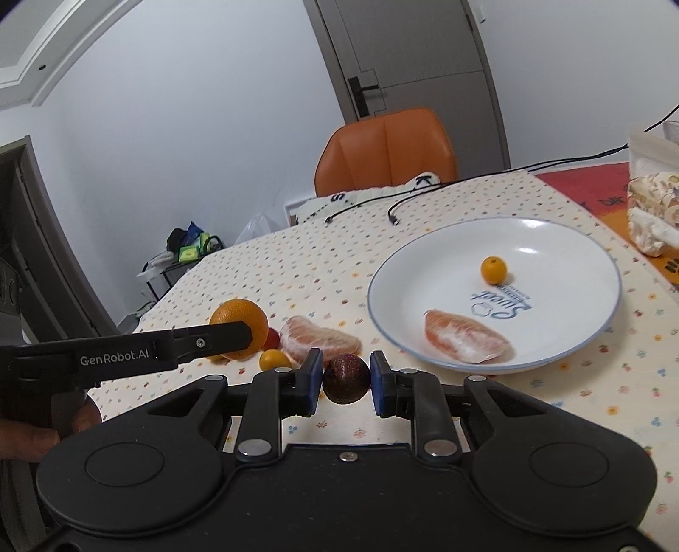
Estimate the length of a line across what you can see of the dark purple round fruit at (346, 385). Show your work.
Real size ≈ 2.1 cm
Endpoints: (346, 353), (346, 404)
Apparent size = 404 − 353 = 51 px
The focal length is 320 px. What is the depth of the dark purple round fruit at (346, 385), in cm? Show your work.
Depth = focal length × real size / apparent size = 320 × 2.1 / 51 = 13.2 cm
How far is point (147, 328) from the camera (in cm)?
43.6
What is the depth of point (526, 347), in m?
0.196
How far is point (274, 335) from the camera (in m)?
0.295
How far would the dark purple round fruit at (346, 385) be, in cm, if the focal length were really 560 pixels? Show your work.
Depth = focal length × real size / apparent size = 560 × 2.1 / 51 = 23.1 cm
